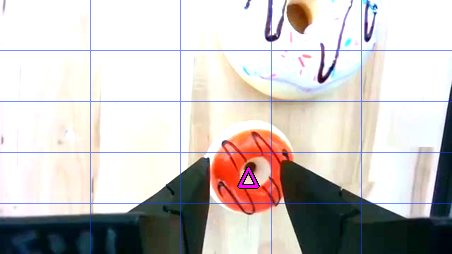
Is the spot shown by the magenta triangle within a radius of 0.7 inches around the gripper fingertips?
yes
